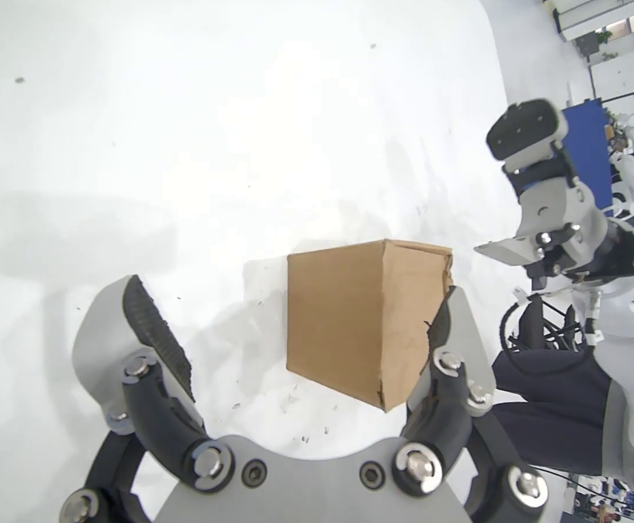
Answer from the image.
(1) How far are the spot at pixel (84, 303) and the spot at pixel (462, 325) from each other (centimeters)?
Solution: 15.9 cm
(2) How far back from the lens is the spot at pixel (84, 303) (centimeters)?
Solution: 11.9 cm
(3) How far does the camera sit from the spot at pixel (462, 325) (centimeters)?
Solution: 10.0 cm
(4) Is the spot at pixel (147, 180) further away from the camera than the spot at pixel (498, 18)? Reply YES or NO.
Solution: NO
